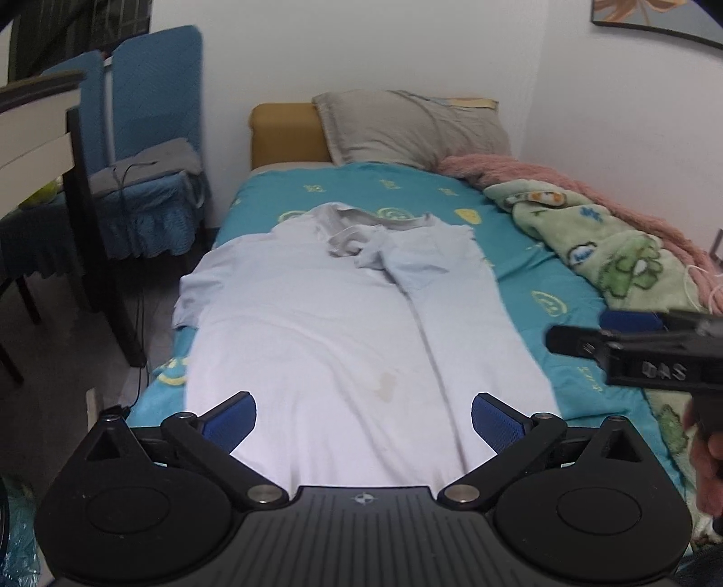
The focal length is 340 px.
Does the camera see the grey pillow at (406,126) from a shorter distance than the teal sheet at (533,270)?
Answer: no
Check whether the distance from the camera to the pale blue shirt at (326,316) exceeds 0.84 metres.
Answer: no
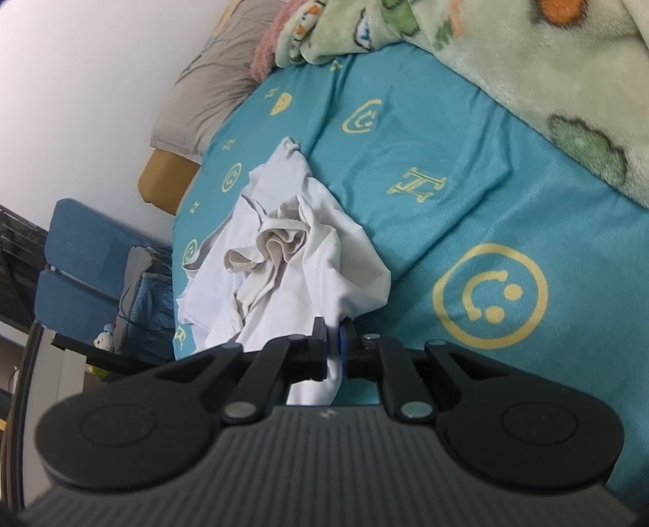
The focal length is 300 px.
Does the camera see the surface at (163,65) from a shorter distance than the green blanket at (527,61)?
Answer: no
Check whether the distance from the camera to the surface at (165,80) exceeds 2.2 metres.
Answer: no
